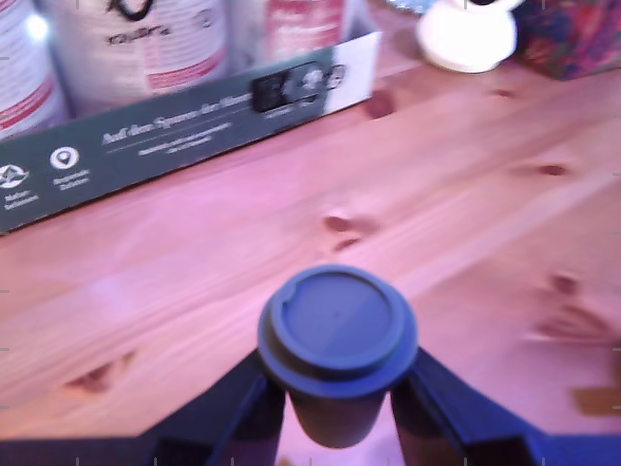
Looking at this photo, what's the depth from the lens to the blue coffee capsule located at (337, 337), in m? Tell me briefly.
About 0.095 m from the camera.

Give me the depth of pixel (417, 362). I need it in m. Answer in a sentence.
It's about 0.106 m away.

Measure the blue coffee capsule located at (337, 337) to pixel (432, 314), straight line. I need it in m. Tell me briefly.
Somewhere around 0.158 m.

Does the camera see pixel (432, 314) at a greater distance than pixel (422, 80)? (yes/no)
No

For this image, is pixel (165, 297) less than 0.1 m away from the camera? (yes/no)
No

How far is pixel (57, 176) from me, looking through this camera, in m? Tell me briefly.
0.250 m.

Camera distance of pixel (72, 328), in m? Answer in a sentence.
Its depth is about 0.221 m.

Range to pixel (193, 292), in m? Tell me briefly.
0.239 m from the camera.

